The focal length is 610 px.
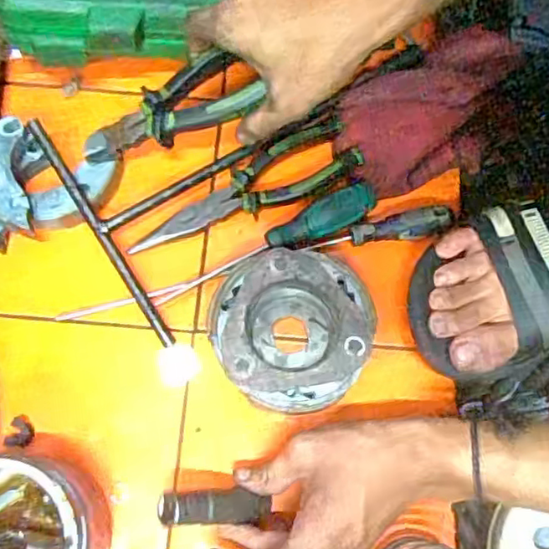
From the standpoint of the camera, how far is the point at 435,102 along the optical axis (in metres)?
0.46

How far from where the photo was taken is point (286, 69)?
1.285 ft

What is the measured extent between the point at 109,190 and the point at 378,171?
0.687ft

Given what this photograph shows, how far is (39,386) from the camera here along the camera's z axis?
1.551 feet

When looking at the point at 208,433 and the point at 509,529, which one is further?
the point at 208,433

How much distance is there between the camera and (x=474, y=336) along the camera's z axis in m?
0.42

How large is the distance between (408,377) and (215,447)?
0.15 m

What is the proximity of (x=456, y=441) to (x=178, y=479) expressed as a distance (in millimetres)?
194

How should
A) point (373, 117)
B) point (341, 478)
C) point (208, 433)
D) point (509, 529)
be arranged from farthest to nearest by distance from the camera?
point (373, 117), point (208, 433), point (509, 529), point (341, 478)

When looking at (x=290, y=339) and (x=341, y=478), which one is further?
(x=290, y=339)

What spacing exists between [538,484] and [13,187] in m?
0.40

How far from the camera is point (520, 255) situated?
43.2 cm

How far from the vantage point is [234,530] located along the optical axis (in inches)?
15.24

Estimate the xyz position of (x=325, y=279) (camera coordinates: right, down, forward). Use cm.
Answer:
(3.7, 0.4, 44.3)

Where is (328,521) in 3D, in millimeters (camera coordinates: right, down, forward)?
(31, 140, 341)

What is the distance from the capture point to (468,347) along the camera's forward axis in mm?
420

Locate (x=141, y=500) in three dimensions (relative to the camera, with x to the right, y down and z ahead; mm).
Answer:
(-99, 168, 447)

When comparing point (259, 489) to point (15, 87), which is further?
point (15, 87)

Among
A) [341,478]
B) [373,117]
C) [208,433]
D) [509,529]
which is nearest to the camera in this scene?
[341,478]

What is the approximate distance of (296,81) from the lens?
1.290ft

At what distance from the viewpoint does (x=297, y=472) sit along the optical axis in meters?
0.38

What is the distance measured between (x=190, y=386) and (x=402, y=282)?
182mm

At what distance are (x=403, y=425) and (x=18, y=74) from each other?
0.43 meters
